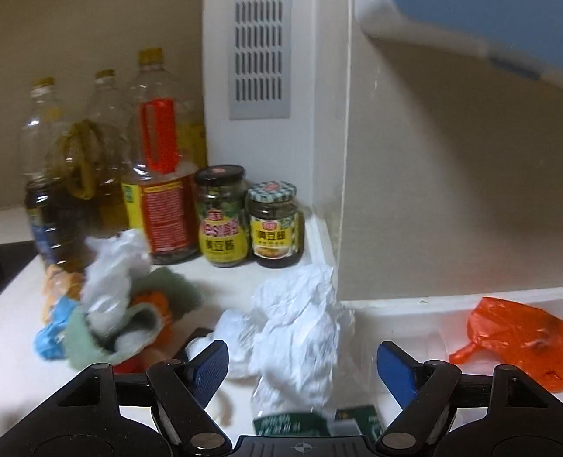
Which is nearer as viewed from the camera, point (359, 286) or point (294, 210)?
point (359, 286)

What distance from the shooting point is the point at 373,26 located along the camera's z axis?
0.154m

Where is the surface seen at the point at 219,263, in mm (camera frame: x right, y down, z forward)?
(-79, 44, 411)

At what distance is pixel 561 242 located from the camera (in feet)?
0.754

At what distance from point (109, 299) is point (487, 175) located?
0.934ft

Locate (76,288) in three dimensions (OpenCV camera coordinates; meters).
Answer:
(-0.231, 0.060, 0.309)

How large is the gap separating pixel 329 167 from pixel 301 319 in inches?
6.12

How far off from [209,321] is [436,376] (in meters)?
0.277

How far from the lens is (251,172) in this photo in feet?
1.434

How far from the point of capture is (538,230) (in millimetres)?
225

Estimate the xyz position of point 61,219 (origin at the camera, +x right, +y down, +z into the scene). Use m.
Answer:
(-0.272, -0.019, 0.338)

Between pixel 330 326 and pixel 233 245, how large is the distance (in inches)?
9.76

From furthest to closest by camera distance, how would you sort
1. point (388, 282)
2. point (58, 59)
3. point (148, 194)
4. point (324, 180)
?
point (58, 59) → point (148, 194) → point (324, 180) → point (388, 282)

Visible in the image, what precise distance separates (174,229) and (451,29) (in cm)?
37.6

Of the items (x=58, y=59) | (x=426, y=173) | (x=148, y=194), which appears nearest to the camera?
(x=426, y=173)

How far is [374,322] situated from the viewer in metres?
0.246

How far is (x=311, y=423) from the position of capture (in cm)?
18.0

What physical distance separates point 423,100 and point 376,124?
0.037 meters

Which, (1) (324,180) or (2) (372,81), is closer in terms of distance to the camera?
(2) (372,81)

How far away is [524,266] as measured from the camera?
241 mm

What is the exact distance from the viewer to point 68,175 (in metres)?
0.338

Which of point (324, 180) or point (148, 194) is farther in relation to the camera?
point (148, 194)

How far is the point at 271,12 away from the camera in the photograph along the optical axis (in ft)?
1.147
